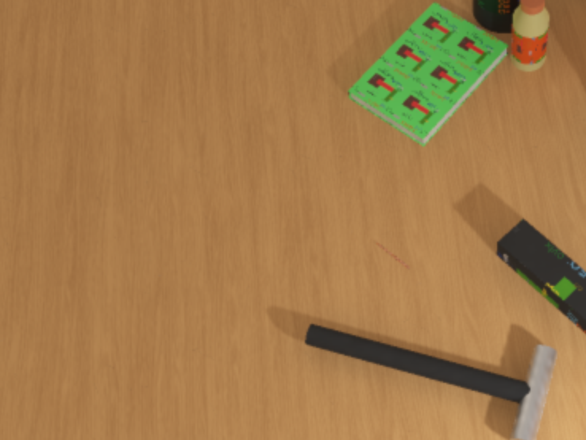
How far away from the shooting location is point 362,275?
125.1cm

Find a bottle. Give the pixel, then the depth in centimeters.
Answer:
(529, 32), 128.2 centimeters

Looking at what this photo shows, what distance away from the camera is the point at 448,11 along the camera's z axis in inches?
54.88

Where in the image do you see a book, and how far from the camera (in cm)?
[427, 73], 135.2 cm

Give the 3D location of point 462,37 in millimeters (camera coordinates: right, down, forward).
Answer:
(224, -241, 1371)

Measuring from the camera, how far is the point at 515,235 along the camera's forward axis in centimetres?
120.5

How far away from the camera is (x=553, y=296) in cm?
117.6

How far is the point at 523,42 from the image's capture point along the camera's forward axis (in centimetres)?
130.2

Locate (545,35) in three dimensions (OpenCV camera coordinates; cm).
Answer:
(31.8, -23.2, 129.9)

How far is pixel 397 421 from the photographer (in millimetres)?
1161

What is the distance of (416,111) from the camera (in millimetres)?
1327

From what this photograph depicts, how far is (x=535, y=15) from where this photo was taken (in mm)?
1265
